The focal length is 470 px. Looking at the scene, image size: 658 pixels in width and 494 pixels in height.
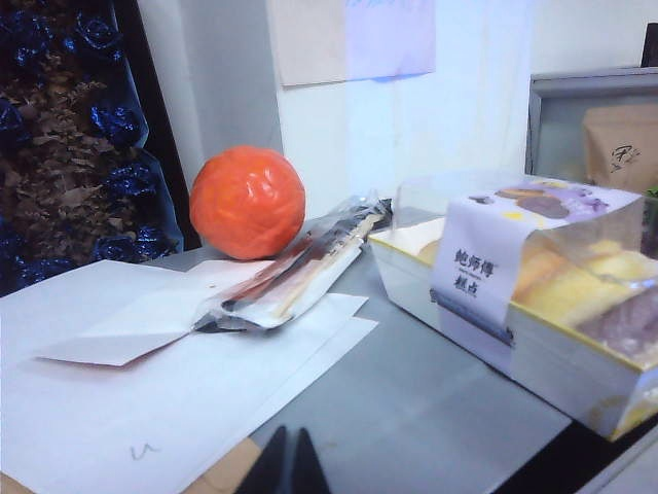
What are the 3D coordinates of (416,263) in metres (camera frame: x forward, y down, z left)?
(0.206, 0.007, -0.035)

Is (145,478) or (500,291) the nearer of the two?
(145,478)

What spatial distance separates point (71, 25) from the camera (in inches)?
18.40

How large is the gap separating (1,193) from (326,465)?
16.91 inches

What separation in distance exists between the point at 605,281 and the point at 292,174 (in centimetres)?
20.4

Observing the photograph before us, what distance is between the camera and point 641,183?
0.849m

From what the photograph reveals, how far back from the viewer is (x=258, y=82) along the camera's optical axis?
0.537m

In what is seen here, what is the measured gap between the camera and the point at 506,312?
163mm

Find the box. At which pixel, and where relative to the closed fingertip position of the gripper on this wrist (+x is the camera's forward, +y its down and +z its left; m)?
[524, 298], offset (0.065, -0.021, -0.073)

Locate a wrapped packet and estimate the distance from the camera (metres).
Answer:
(299, 272), 0.270 metres

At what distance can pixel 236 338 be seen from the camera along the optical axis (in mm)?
213

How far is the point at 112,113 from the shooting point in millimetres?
498

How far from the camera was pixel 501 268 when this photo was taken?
0.535 ft

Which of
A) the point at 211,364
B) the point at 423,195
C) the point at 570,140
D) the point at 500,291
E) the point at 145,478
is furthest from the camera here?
the point at 570,140

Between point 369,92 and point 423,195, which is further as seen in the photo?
point 423,195

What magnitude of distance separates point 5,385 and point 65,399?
0.033 m

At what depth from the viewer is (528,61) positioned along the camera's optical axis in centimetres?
89.2

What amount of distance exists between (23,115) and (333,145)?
32.9 centimetres

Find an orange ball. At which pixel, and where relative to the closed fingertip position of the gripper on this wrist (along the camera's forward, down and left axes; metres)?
(248,201), offset (0.190, -0.067, 0.045)

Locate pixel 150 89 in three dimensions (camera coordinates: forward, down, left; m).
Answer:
(0.516, -0.175, 0.206)
